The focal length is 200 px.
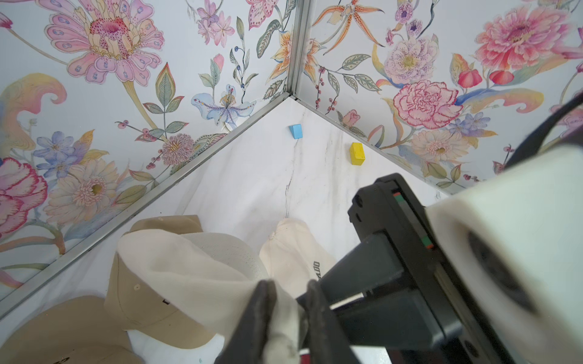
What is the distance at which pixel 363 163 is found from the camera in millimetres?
625

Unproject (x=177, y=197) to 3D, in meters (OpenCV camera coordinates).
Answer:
(-0.266, 0.045, 0.491)

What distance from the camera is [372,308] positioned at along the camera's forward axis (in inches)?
3.59

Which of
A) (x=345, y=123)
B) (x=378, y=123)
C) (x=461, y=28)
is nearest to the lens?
(x=461, y=28)

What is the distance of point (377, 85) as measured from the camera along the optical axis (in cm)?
61.2

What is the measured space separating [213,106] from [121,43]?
0.24 metres

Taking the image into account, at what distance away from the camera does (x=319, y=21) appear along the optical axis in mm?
606

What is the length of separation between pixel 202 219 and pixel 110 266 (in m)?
0.18

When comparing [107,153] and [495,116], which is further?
[495,116]

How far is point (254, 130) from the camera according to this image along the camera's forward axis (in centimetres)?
63.7

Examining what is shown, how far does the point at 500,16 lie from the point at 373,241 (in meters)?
0.57

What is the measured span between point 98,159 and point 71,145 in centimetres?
4.9

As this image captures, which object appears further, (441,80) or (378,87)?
(378,87)

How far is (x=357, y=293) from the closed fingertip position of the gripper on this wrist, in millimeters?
32

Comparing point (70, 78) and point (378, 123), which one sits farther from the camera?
point (378, 123)

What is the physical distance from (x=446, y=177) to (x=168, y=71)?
805 mm

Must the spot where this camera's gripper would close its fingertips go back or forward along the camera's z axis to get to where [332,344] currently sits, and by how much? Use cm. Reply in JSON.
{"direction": "back", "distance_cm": 3.4}

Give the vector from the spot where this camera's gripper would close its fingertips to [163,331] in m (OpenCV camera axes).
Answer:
(-0.215, 0.197, 0.255)

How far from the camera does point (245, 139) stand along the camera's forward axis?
61.4cm

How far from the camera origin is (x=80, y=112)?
0.33 m

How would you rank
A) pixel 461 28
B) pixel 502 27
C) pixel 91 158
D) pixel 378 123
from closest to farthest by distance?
pixel 91 158
pixel 502 27
pixel 461 28
pixel 378 123

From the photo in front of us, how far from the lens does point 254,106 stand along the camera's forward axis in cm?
69.7

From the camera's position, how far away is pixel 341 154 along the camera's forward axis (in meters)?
0.64

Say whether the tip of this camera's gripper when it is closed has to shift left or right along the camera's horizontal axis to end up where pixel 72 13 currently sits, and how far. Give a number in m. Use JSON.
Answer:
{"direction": "left", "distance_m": 0.285}

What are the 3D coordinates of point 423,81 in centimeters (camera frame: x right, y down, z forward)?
(35.3, -23.5, 53.5)

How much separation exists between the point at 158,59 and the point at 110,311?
1.338ft

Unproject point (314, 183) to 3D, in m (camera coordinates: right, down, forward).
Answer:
(0.070, 0.014, 0.566)
